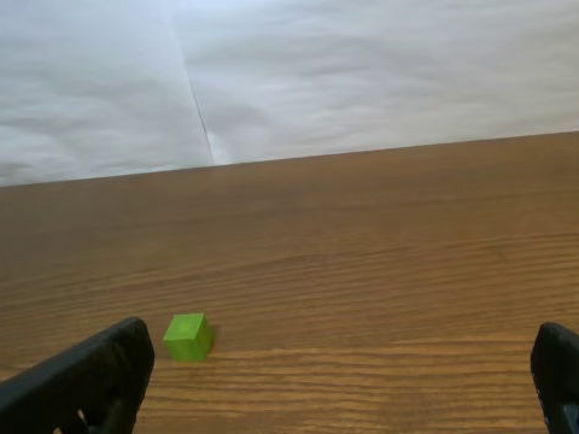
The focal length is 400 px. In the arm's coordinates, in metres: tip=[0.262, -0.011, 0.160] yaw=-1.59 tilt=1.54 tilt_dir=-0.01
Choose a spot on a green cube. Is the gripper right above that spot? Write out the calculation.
Green cube: at (189, 335)
Going straight down, the gripper lands: below the picture
Error right in the picture ≈ -0.140 m
Error up in the picture ≈ 0.152 m
Picture right, in the arm's axes = (cos(yaw), sin(yaw)) = (cos(-1.59), sin(-1.59)) = (-0.019, -1.000)
Picture up, in the arm's axes = (-sin(yaw), cos(yaw)) = (1.000, -0.019)
Move = error right × picture right + error up × picture up = -0.140 × (-0.019, -1.000) + 0.152 × (1.000, -0.019) = (0.155, 0.137) m
New position = tip + move = (0.262, -0.011) + (0.155, 0.137) = (0.417, 0.126) m
Distance to move = √(0.155² + 0.137²) = 0.207 m
Lined up (within 0.02 m)? 0.207 ≥ 0.02, so no
